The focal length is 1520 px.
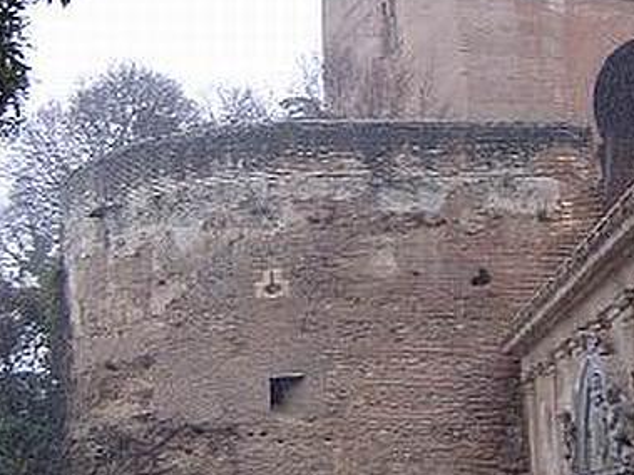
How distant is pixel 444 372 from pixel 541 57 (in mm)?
6761

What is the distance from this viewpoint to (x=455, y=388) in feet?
55.8

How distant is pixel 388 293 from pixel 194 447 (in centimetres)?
280

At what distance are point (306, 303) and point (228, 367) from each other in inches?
45.2

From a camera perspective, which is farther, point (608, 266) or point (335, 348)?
point (335, 348)

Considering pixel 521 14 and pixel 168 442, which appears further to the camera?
pixel 521 14

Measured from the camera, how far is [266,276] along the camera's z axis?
1733 cm

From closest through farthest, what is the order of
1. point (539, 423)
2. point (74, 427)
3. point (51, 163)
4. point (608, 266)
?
point (608, 266) → point (539, 423) → point (74, 427) → point (51, 163)

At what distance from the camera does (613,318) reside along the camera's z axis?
1192cm

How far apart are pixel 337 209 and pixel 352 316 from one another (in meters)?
1.25

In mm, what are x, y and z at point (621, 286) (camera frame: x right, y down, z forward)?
(2312, 375, 11574)

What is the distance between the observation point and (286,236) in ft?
57.1

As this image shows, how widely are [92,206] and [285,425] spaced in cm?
397

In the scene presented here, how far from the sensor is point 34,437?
70.2 ft

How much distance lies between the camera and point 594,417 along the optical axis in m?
12.3

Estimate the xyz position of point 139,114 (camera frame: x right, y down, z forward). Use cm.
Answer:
(-391, -271, 3360)

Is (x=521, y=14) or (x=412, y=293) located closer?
(x=412, y=293)

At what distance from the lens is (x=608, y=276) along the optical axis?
470 inches

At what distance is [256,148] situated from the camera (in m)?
17.6

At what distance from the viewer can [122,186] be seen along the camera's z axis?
18.5 meters

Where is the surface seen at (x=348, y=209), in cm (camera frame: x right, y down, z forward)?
(36, -31, 1737)

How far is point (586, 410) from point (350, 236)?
524cm

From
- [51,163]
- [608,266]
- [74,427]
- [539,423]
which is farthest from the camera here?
[51,163]
